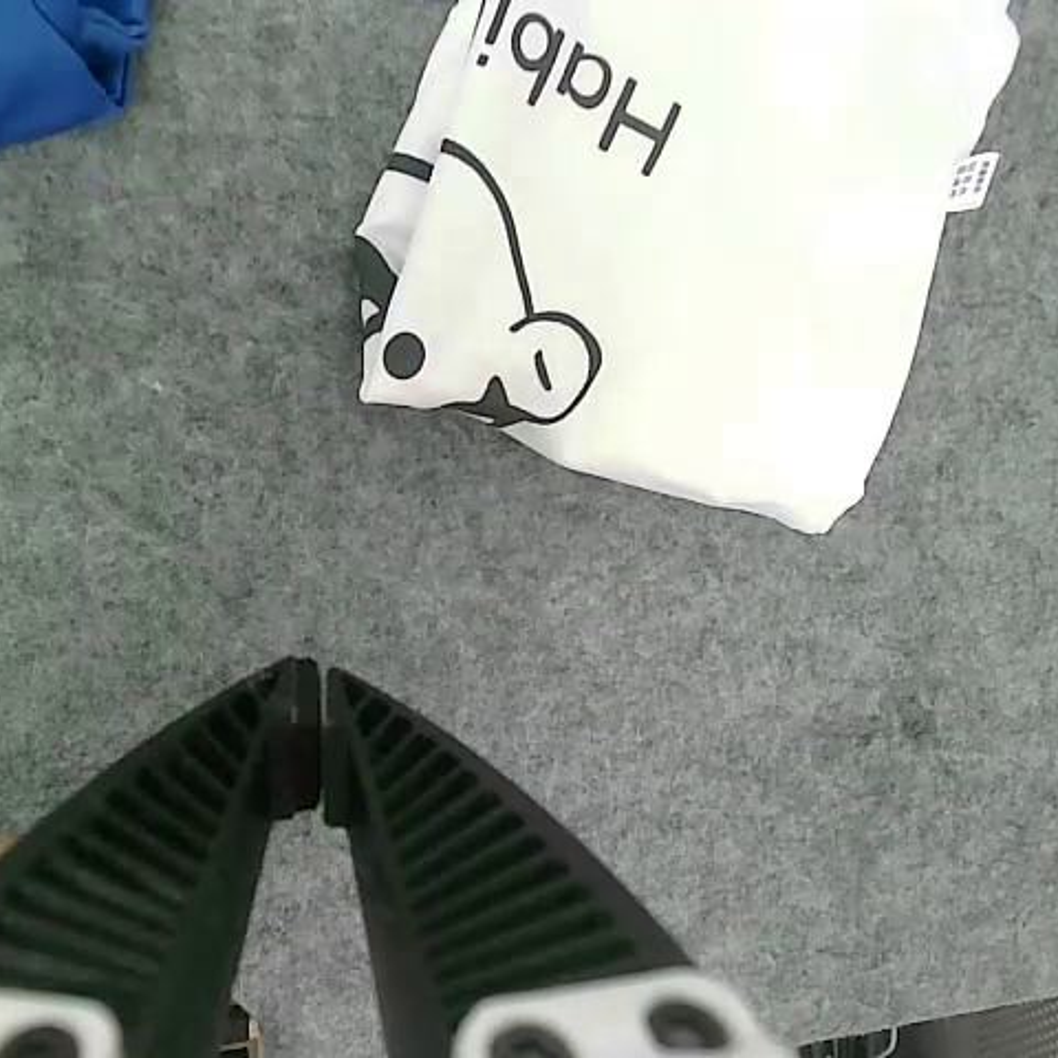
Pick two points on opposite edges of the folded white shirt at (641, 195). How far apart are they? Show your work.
Actual size ≈ 14.1 cm
Opposite edges: (401, 130), (933, 274)
Size in pixels = √((933 − 401)² + (274 − 130)²) = 551 px
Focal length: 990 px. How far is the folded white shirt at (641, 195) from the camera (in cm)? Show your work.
Depth = focal length × actual size / size in pixels = 990 × 14.1 / 551 = 25.3 cm
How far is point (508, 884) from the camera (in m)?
0.092
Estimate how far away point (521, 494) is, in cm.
27.3
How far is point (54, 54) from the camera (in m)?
0.222
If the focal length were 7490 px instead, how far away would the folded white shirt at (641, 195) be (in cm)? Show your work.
Depth = focal length × actual size / size in pixels = 7490 × 14.1 / 551 = 191.7 cm
